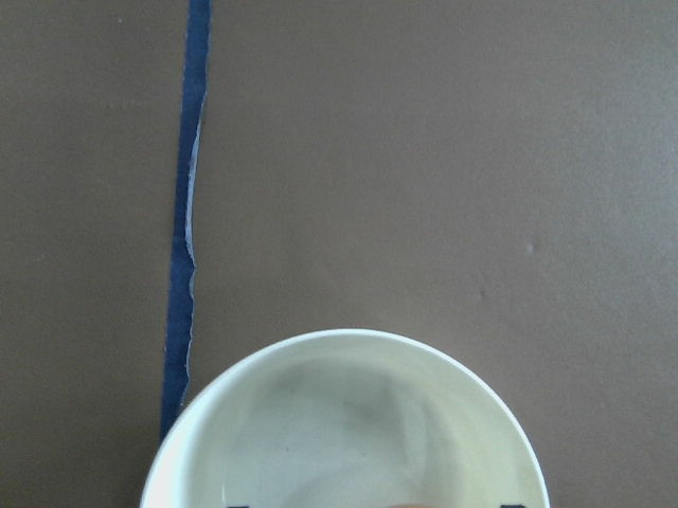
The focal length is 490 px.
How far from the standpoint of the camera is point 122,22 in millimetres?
204

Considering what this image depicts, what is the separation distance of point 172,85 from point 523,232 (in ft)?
0.52

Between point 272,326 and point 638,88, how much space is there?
18.8 cm

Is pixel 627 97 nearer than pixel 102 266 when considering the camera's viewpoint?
No

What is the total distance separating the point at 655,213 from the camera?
0.686ft

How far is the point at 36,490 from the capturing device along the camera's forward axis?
0.18m

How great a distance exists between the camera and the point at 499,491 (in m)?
0.17

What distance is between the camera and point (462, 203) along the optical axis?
0.20 m

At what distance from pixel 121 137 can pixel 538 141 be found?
17.3 centimetres

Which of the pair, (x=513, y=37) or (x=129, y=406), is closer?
(x=129, y=406)

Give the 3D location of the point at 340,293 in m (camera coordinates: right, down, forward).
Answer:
(0.000, 0.015, 0.197)

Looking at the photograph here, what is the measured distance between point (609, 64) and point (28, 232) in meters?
0.25

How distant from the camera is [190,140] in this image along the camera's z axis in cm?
19.9

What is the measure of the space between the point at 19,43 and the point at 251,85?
96mm

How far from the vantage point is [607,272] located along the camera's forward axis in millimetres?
205

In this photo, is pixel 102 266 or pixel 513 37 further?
pixel 513 37

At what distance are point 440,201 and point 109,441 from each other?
159mm

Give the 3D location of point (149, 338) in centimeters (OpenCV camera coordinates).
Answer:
(-7.3, 3.1, 19.0)

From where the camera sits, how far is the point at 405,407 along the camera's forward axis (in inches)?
7.20

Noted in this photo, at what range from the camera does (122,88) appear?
7.89 inches

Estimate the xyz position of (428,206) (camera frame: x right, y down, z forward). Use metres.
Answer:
(0.037, -0.021, 0.203)
